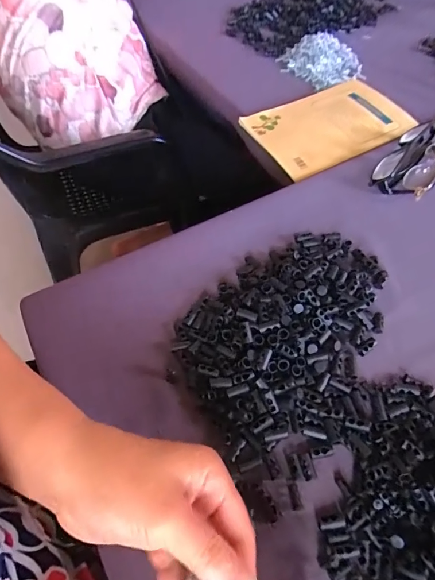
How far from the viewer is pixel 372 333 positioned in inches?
14.00

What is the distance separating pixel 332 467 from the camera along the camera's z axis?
0.298m

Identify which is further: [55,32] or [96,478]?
[55,32]

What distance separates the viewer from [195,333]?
35.1 centimetres

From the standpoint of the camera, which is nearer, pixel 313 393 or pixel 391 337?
pixel 313 393

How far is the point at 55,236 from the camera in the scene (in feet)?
2.612

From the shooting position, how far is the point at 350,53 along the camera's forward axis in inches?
26.30

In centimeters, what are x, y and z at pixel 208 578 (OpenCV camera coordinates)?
(-0.5, 13.9, 19.1)

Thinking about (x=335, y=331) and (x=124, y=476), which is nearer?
(x=124, y=476)

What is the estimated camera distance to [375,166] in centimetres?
47.8

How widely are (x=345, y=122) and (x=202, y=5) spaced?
1.959ft

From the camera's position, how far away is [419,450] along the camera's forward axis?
0.954ft

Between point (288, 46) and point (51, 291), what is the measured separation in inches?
23.20

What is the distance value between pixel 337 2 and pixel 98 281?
0.744 metres

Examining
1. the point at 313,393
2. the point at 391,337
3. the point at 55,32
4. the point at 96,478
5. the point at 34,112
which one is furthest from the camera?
the point at 34,112

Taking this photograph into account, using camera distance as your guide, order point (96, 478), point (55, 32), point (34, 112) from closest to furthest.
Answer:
1. point (96, 478)
2. point (55, 32)
3. point (34, 112)

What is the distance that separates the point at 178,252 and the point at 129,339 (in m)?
0.103

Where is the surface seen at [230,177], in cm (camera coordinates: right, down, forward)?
(2.6, -21.3, 74.8)

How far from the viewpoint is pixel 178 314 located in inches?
14.64

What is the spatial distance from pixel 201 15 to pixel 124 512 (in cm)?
105.2

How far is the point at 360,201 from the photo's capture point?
1.478 feet

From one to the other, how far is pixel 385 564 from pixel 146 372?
0.221m

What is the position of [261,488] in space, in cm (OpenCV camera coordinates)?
(3.2, 14.4, 28.7)
